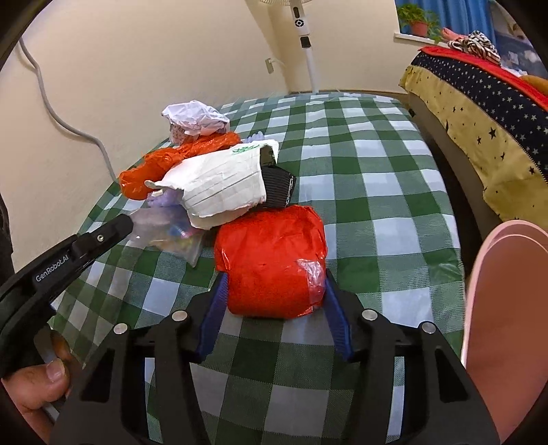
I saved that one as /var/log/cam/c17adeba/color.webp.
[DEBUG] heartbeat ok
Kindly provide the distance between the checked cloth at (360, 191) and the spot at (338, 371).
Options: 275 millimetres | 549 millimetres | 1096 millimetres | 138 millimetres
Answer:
138 millimetres
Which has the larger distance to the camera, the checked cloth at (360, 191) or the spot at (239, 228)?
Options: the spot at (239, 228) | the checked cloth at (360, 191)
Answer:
the checked cloth at (360, 191)
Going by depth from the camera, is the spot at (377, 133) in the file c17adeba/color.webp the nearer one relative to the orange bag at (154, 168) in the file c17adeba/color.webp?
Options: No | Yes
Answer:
No
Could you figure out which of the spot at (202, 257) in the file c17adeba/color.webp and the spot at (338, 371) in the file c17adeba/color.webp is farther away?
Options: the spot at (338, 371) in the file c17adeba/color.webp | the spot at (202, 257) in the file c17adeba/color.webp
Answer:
the spot at (202, 257) in the file c17adeba/color.webp
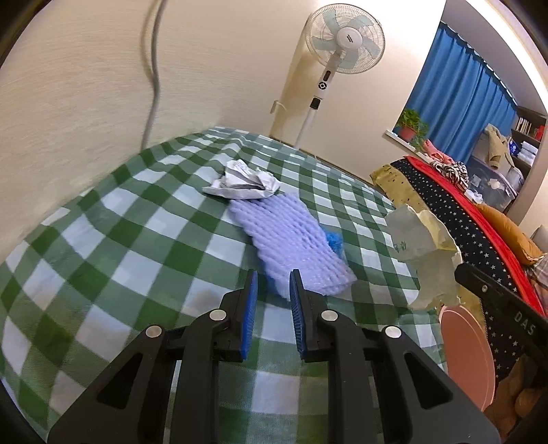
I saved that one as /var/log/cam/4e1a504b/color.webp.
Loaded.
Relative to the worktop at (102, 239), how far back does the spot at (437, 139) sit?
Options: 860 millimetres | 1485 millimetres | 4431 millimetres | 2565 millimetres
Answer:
1485 millimetres
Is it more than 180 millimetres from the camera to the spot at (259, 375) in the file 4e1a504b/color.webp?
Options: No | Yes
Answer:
No
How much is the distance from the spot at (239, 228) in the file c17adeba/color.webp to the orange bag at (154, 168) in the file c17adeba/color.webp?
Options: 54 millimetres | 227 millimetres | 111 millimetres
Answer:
111 millimetres
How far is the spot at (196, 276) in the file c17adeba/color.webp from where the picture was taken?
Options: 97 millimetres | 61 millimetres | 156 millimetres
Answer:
156 millimetres
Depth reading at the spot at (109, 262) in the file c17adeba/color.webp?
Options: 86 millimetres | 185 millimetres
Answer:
185 millimetres
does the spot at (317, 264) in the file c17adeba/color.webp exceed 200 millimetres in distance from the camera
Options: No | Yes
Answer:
No
